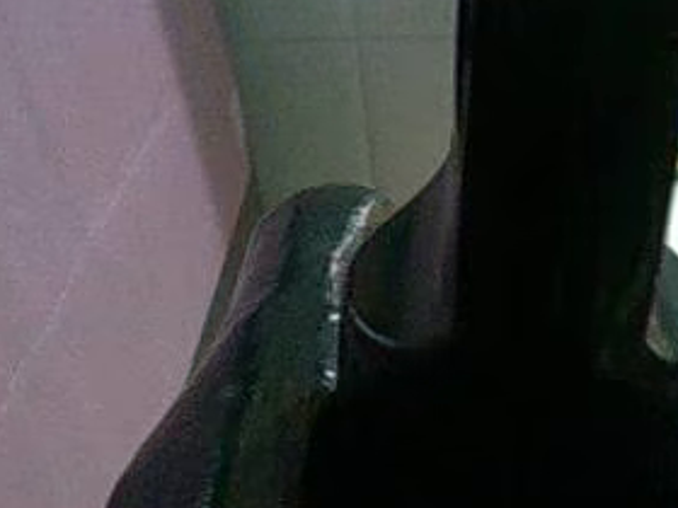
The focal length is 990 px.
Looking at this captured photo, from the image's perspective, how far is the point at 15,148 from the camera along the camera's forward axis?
0.390 metres

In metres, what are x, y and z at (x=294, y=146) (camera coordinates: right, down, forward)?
(-0.038, -0.094, 0.860)

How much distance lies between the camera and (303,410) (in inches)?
2.57

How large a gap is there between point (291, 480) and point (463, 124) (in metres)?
0.024

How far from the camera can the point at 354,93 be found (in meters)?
0.818

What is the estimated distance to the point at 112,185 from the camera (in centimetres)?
47.3

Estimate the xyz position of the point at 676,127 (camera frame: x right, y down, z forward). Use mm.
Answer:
(20, -7, 56)

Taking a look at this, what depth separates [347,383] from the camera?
0.065 m

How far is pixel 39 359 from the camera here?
40.0 cm

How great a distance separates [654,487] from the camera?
0.062 meters

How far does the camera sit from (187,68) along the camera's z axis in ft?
1.927

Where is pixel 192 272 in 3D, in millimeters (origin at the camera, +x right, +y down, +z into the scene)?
(-83, 10, 576)

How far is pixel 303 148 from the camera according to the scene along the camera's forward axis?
85.9 cm
